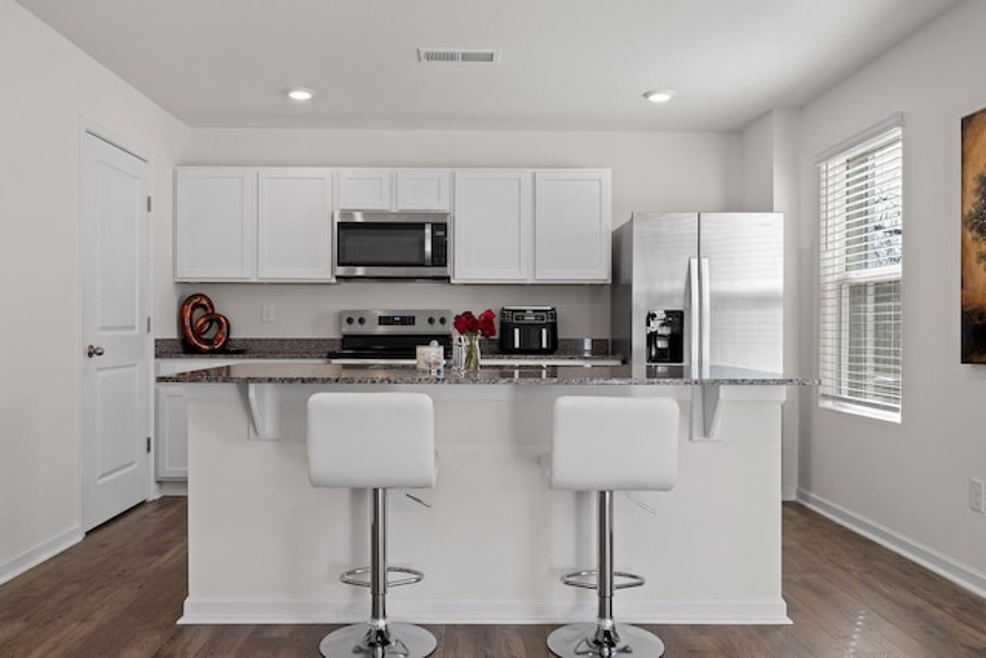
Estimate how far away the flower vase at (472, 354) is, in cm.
283.0
